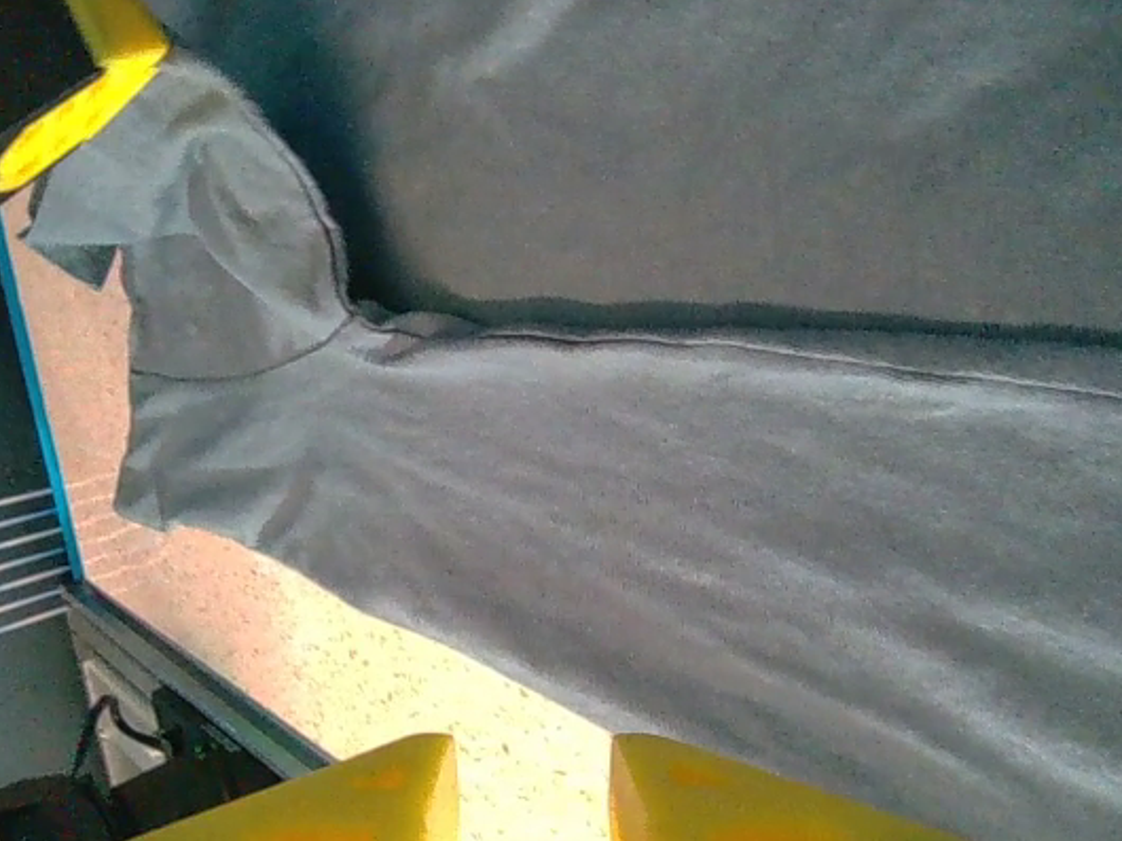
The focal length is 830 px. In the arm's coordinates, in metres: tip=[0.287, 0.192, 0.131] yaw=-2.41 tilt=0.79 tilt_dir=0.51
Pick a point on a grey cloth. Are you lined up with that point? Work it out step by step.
Grey cloth: pixel (890, 581)
Where the gripper would land if lowered vertically: (929, 503)
Offset right in the picture: about -0.006 m
Offset up in the picture: about -0.020 m
Picture right, in the arm's axes = (cos(yaw), sin(yaw)) = (cos(-2.41), sin(-2.41)) = (-0.744, -0.668)
Picture up, in the arm's axes = (-sin(yaw), cos(yaw)) = (0.668, -0.744)
Move = offset right * picture right + offset up * picture up = -0.006 * (-0.744, -0.668) + (-0.020) * (0.668, -0.744) = (-0.009, 0.019) m
Target = tip + move = (0.287, 0.192) + (-0.009, 0.019) = (0.278, 0.211) m
Length of the move = sqrt((-0.009)^2 + 0.019^2) = 0.021 m
Lined up (within 0.02 m)? 0.021 >= 0.02, so no
